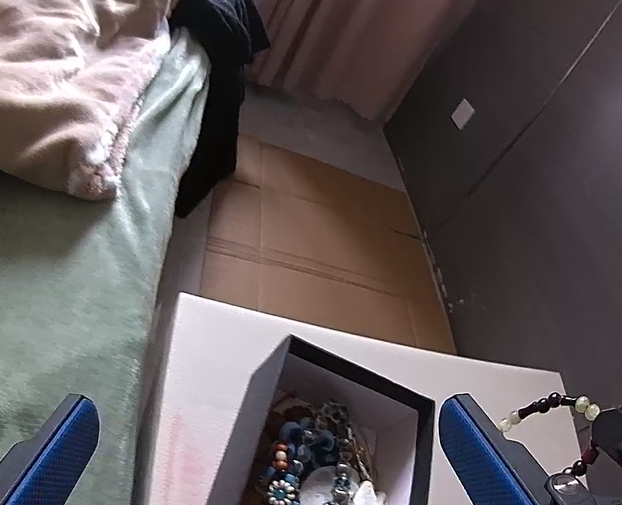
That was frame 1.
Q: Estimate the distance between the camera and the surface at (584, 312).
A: Approximately 715 mm
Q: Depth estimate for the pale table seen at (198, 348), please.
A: Approximately 245 mm
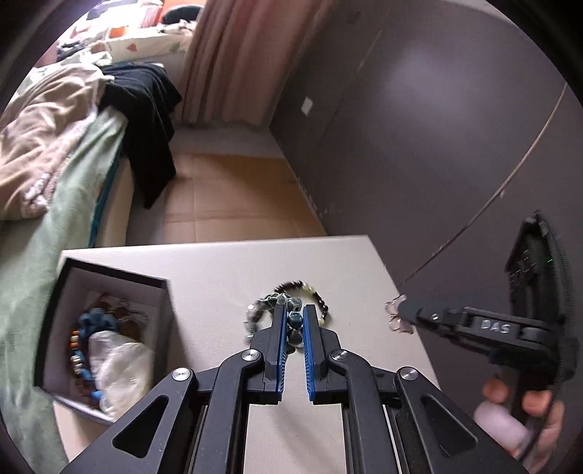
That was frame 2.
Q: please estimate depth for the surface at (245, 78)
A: Approximately 1055 mm
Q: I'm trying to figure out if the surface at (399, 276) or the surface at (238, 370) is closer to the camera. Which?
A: The surface at (238, 370)
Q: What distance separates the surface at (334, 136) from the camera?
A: Approximately 896 mm
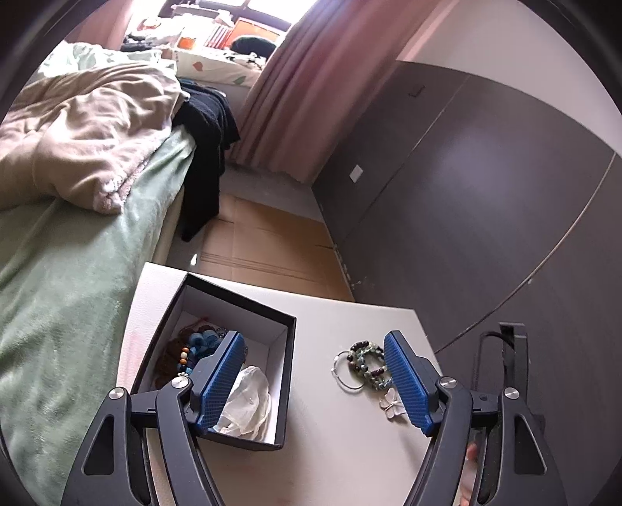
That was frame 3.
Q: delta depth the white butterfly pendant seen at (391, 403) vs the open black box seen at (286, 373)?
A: Approximately 87 mm
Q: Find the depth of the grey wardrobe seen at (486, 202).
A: Approximately 609 mm
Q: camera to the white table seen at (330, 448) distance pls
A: Approximately 188 mm
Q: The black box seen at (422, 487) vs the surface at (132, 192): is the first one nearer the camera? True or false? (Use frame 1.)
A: True
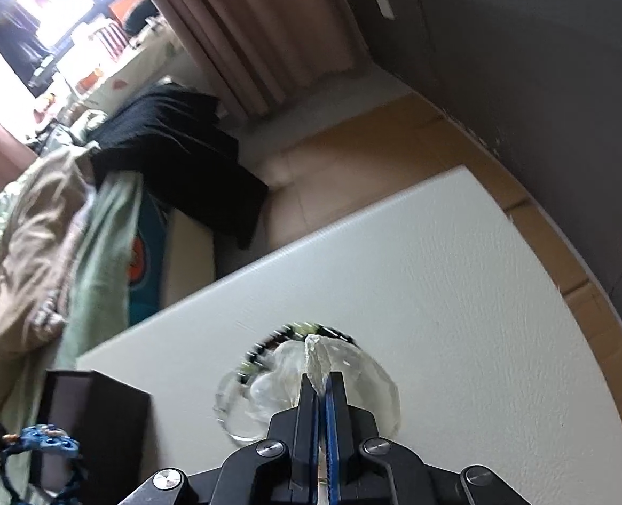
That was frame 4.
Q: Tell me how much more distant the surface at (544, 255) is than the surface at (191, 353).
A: Approximately 347 mm
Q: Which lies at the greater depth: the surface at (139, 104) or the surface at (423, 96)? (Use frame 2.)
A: The surface at (423, 96)
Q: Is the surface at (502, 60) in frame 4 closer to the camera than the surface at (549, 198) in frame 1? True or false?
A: True
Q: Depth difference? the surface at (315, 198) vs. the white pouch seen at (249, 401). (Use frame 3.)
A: Approximately 1470 mm
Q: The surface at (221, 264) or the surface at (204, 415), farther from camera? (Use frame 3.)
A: The surface at (221, 264)
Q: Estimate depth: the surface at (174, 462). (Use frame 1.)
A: Approximately 191 mm
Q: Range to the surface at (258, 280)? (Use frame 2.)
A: Approximately 241 mm
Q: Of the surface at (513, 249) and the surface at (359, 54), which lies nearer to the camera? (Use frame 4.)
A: The surface at (513, 249)
